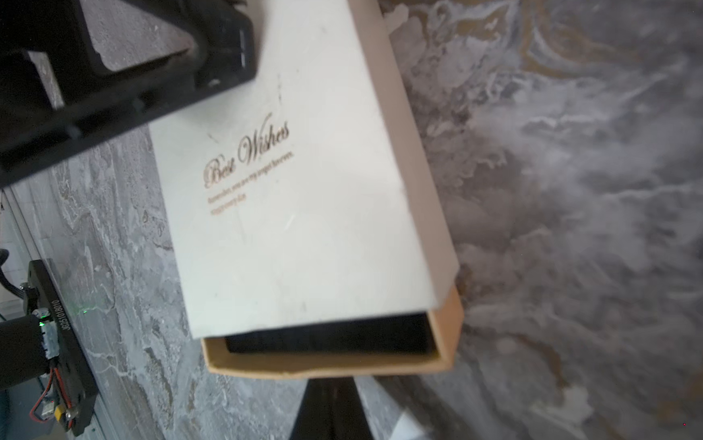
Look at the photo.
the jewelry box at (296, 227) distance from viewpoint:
75 millimeters
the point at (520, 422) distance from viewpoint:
82 millimeters
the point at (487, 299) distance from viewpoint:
83 millimeters
